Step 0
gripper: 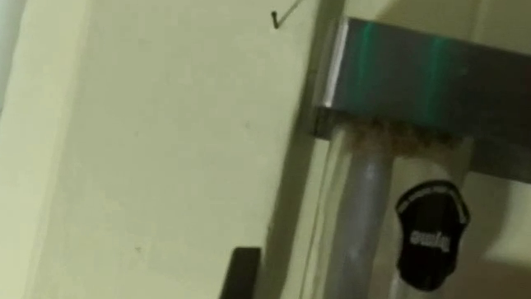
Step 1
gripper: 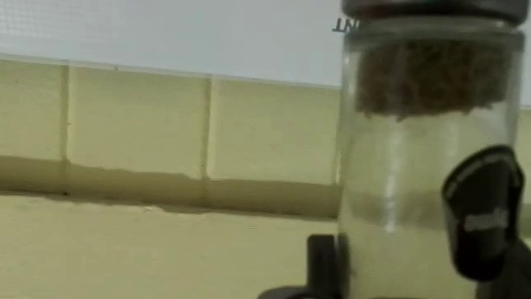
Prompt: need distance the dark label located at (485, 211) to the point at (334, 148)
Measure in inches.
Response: ~9.2 inches

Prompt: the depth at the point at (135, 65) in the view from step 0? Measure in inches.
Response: ~9.3 inches

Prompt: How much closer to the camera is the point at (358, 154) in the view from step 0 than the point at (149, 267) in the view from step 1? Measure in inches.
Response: 7.2 inches

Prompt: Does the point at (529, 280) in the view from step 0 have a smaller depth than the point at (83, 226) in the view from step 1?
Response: yep

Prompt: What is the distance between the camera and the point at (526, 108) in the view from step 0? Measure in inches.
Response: ~6.4 inches

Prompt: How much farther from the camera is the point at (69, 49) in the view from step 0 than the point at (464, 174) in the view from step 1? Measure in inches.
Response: 8.9 inches

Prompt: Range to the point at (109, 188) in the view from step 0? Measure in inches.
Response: ~9.2 inches

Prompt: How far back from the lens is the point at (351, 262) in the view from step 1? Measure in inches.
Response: ~6.2 inches

